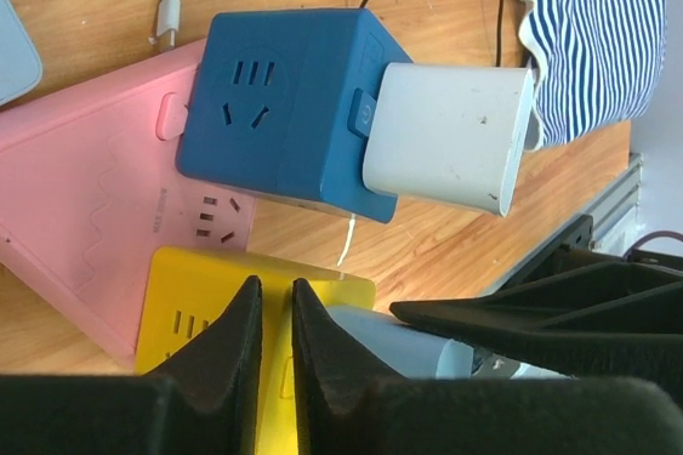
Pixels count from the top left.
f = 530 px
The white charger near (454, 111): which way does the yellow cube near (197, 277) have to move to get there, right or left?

Right.

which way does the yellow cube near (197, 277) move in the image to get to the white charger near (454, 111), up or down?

Up.

